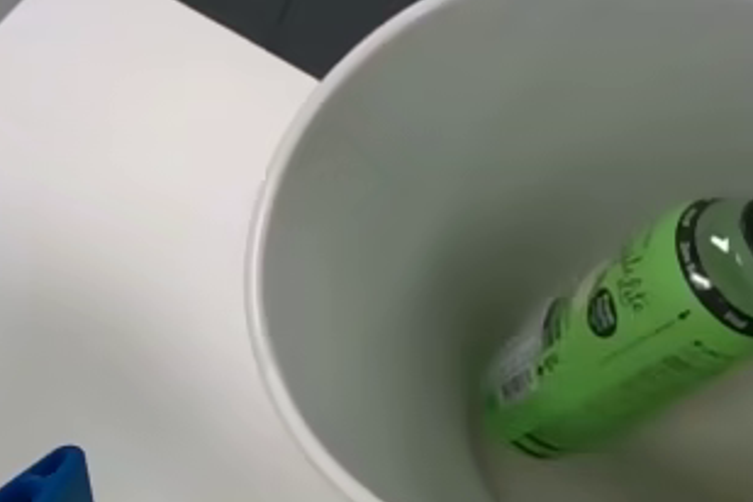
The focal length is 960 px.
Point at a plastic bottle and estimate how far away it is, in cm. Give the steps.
Pixel: (659, 322)
Endpoints: (627, 245), (707, 382)
Size in the image = sqrt((707 - 627)^2 + (382 - 245)^2) = 159 px
Real size ≈ 5.8 cm
Depth = focal length * real size / size in the image = 960 * 5.8 / 159 = 35.0 cm
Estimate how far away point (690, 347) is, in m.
0.340
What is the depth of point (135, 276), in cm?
59.7
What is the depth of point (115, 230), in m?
0.618
